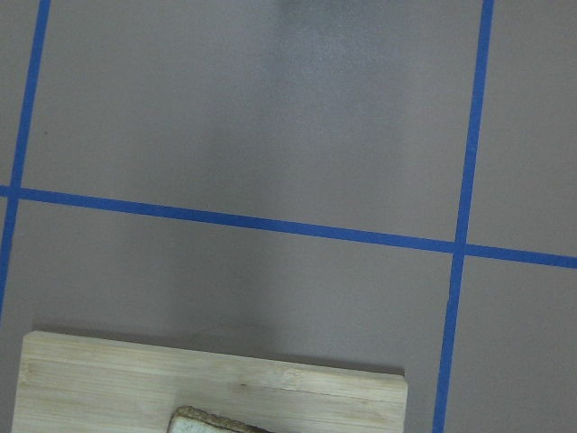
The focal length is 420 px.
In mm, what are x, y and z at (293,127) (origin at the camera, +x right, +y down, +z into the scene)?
(3, -79, 377)

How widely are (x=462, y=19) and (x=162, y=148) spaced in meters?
0.296

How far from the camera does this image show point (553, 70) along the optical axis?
376 millimetres

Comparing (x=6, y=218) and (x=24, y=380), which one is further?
(x=6, y=218)

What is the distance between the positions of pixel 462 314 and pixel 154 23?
15.03 inches

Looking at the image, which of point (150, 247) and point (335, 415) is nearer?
point (335, 415)

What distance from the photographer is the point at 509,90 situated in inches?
14.80

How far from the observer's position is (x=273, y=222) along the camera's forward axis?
37.4 centimetres

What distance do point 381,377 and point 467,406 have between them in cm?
8.4

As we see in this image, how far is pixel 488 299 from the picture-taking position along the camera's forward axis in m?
0.370

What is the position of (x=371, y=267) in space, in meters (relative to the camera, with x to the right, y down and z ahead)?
(0.073, 0.047, 0.372)

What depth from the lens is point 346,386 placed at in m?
0.351

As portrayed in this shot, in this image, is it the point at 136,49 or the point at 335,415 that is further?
the point at 136,49

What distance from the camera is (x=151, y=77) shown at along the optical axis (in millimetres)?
379

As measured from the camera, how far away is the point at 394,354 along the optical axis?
0.369 meters

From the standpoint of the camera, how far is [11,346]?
373 mm

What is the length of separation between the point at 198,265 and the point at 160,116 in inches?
5.48

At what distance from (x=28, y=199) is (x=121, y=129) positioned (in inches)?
4.15

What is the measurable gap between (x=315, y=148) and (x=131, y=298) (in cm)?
21.3

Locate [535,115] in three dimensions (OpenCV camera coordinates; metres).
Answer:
(0.221, -0.089, 0.375)

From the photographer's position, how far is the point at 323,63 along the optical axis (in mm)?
379
